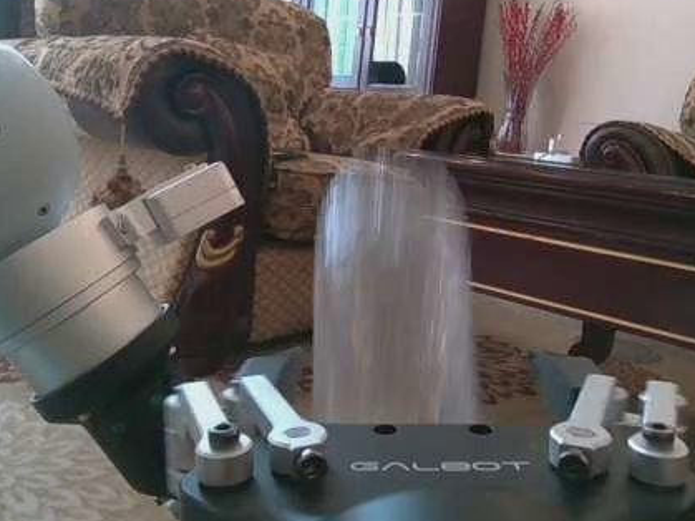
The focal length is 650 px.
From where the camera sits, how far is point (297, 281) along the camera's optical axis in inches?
61.22

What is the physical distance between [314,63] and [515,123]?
4.263 feet

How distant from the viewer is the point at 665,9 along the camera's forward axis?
2.768 m

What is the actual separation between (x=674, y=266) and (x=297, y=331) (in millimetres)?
961

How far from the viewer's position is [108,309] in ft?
0.896

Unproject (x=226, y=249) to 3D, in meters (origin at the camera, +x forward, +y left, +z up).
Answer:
(1.357, 0.248, 0.024)

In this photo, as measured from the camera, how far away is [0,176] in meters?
0.251

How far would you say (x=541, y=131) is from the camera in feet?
10.568

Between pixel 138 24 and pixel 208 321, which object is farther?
pixel 138 24

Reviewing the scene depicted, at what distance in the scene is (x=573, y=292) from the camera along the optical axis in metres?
0.926

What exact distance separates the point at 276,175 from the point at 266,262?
0.653ft

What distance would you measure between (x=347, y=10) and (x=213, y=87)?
8.617 feet

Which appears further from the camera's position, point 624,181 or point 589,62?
point 589,62

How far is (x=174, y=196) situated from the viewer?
29.6 cm

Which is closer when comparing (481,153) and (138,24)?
(138,24)

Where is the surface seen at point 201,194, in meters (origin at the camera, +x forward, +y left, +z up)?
(0.303, 0.067, 0.031)

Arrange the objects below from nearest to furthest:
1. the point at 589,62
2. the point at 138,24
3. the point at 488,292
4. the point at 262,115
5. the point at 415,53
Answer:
1. the point at 488,292
2. the point at 262,115
3. the point at 138,24
4. the point at 589,62
5. the point at 415,53

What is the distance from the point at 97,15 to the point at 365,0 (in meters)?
2.055

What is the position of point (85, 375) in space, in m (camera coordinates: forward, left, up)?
(0.269, 0.105, -0.046)

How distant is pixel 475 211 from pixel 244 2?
4.466 ft

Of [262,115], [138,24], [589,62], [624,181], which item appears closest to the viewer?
[624,181]

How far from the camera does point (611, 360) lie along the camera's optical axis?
173.2cm

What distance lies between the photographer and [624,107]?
293.0cm
